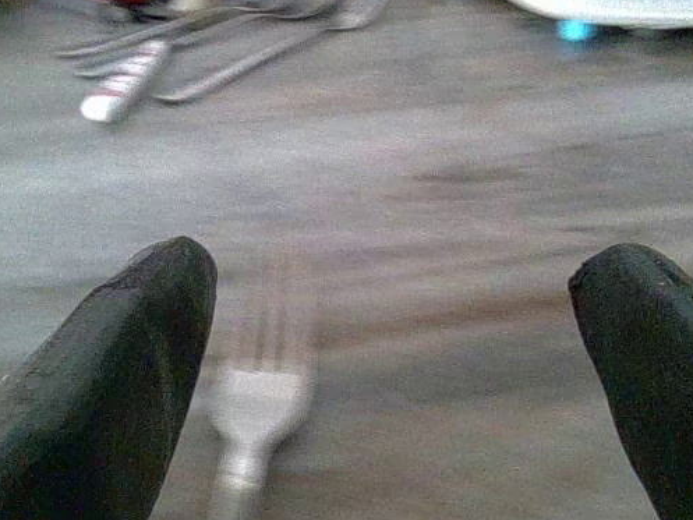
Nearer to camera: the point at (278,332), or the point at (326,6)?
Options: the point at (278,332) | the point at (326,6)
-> the point at (278,332)
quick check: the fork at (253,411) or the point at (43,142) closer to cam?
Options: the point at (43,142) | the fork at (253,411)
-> the fork at (253,411)
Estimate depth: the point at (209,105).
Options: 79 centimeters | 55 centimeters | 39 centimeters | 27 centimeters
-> 27 centimeters
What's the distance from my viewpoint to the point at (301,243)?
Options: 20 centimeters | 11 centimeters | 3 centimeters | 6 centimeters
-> 20 centimeters
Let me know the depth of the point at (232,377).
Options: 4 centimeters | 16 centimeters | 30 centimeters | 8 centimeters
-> 16 centimeters
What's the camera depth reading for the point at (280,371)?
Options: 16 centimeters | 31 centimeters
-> 16 centimeters
